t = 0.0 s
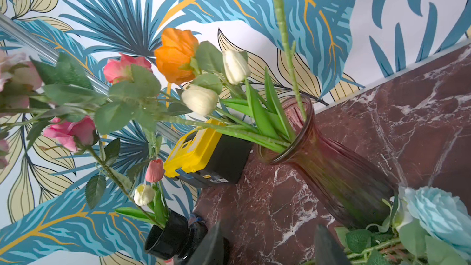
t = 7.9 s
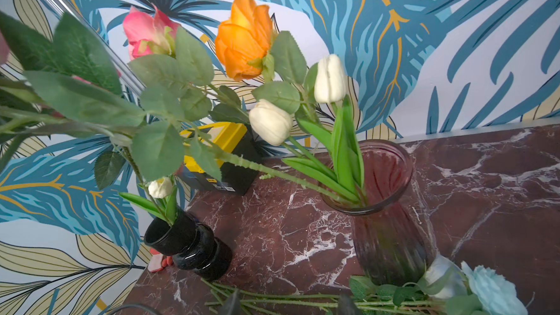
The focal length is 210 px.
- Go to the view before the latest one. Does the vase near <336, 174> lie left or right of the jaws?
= right
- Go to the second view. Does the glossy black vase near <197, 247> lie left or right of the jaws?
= left
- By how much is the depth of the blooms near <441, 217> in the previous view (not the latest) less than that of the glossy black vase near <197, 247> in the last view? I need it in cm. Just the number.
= 27.2
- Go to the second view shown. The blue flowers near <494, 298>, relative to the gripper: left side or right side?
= right
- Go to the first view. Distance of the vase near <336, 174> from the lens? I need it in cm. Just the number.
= 27.7
